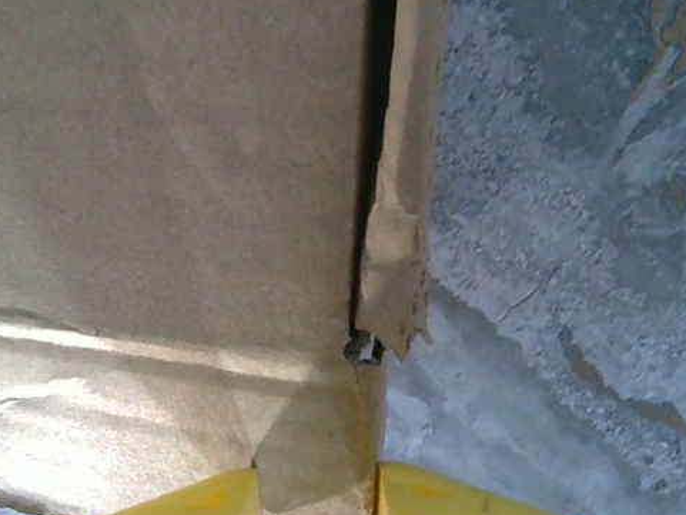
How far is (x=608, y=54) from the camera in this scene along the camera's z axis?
107 mm

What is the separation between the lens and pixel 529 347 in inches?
4.87

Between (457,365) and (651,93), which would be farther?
(457,365)

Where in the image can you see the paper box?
(111, 153)

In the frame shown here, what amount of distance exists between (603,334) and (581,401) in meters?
0.02

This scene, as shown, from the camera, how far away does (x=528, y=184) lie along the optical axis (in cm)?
11.6

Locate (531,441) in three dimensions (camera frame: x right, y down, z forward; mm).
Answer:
(43, 43, 129)

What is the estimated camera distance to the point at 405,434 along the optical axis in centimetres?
13.5

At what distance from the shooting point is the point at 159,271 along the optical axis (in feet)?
0.38

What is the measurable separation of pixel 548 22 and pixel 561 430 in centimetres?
8.6

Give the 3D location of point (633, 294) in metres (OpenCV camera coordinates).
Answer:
(0.059, 0.008, 0.117)

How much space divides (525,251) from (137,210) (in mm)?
81

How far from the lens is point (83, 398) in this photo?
0.428 ft

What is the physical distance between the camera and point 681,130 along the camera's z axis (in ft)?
0.35

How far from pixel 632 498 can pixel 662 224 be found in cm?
6.3

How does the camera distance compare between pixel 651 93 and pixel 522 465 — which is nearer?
pixel 651 93

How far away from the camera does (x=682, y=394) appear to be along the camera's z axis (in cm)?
11.9
